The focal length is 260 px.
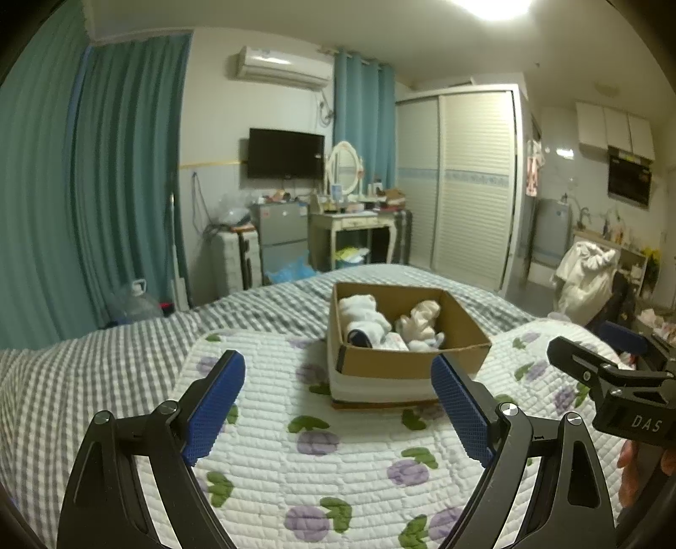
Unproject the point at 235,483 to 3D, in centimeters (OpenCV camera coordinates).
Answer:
(-10.8, 21.7, 20.7)

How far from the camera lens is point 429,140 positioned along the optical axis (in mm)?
2278

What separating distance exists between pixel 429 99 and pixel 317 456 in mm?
2982

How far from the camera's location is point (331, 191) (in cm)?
228.3

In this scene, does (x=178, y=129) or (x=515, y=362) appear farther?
(x=178, y=129)

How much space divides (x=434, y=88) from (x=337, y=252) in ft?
8.16

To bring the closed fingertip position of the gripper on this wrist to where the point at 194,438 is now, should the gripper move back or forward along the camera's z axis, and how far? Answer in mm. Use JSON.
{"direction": "back", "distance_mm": 69}

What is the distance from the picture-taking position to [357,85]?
2.10 m

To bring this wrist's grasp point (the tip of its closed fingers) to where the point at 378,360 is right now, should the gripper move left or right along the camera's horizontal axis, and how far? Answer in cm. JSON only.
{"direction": "right", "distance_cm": 5.0}

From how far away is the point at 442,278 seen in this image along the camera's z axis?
74.7 cm

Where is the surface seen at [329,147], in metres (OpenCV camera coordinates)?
(-0.052, -1.290, 2.236)

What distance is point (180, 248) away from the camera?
1.74 m

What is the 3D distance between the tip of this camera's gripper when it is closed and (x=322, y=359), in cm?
29.5

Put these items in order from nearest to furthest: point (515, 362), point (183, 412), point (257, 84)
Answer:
point (183, 412) → point (515, 362) → point (257, 84)

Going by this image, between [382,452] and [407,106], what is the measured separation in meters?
3.10

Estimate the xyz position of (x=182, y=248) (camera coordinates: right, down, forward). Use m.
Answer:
(-1.170, -0.276, 1.750)

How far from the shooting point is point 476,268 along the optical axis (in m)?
2.22

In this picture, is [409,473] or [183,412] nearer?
[183,412]

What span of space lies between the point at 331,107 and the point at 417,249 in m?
1.76

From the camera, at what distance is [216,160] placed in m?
1.71

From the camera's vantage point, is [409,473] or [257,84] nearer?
[409,473]

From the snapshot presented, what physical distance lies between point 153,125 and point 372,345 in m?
2.13

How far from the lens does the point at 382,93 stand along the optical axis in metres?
2.31

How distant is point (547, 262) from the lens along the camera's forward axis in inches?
95.22

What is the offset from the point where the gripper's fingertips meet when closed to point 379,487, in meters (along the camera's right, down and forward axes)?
(0.048, 0.184, 0.084)

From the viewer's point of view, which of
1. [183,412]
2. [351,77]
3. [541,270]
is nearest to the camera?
[183,412]

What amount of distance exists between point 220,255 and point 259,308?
1.33 m
